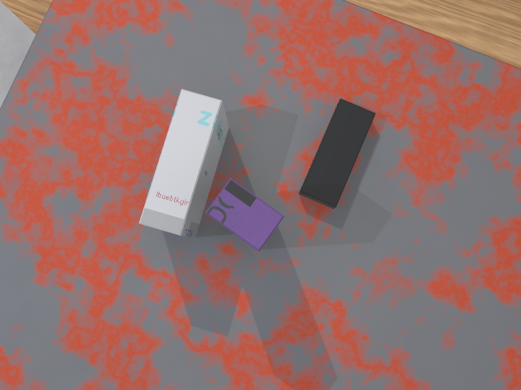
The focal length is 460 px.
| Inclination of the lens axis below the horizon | 84° |
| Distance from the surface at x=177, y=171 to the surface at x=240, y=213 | 0.055m |
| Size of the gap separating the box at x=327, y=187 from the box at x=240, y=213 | 0.026m |
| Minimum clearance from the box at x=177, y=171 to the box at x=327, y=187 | 0.060m |
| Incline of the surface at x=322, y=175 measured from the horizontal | 0° |
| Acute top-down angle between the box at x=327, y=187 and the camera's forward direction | 22° |
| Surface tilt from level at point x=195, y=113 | 0° |
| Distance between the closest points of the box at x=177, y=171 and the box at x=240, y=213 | 0.013m |
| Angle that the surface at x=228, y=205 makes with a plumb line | 90° |
